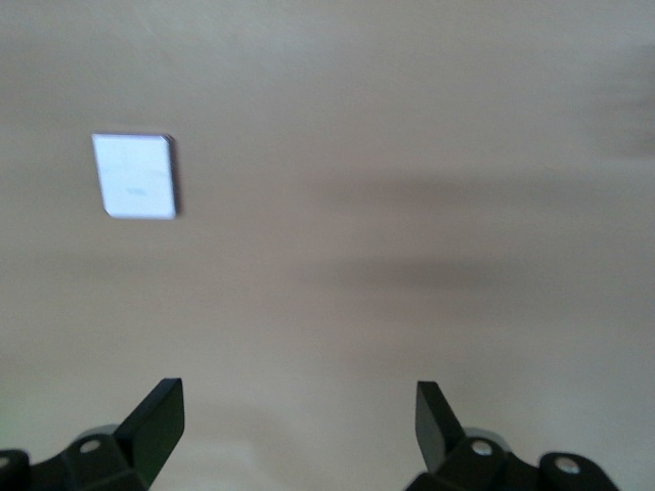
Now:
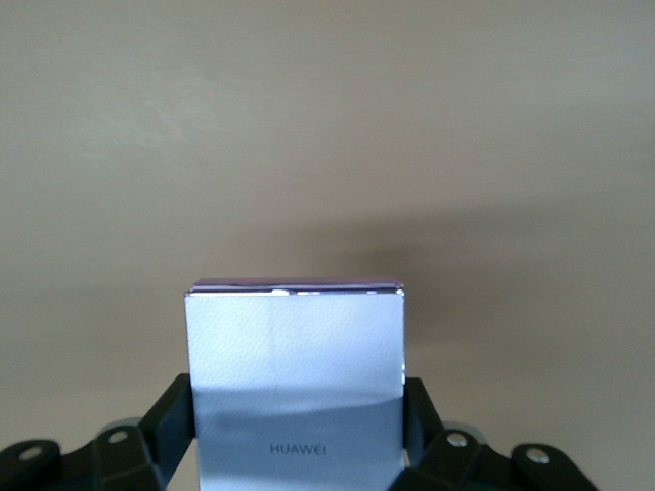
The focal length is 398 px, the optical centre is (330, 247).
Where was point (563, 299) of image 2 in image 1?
[481, 228]
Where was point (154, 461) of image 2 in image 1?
on the gripper
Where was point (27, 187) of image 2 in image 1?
[24, 67]
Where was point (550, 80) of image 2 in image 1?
[495, 17]
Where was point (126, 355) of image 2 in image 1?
[104, 222]
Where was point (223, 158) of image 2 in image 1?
[189, 60]
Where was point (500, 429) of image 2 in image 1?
[412, 332]
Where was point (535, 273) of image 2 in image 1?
[458, 201]
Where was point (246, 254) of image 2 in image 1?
[204, 149]
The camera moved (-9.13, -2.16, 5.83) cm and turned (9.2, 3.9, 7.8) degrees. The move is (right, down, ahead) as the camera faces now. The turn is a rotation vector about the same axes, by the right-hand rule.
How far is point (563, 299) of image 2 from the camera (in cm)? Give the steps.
Match in image 1: (481, 228)
Lens distortion: small
Corrected for the turn = (481, 228) rotated by (-9.2, -3.9, -7.8) degrees = (451, 273)
Parallax in x = 451 - 563 = -112 px
Pixels from centre = 451 - 330 = 121 px
Depth = (focal length × move right - pixels from centre × move ahead) / parallax = (398 × (-9.13) - 121 × 5.83) / (-112) = (-3633.74 - 705.43) / (-112) = -4339.17 / (-112) = 38.7 cm
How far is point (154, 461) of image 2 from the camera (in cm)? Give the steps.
Match in image 1: it moves with the camera, so can't triangulate
Estimated depth ≈ 11.5 cm
